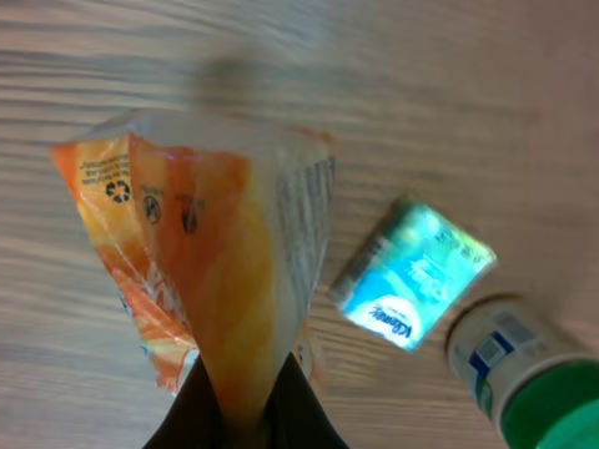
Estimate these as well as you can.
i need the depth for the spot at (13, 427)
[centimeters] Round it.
Around 25 centimeters.
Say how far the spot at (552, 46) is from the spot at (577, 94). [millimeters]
roughly 31 millimeters
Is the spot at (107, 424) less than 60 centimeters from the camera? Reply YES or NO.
YES.
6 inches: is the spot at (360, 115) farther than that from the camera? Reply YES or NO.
YES.
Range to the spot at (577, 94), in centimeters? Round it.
Its depth is about 23 centimeters.
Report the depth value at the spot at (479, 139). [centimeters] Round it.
It's 23 centimeters away.
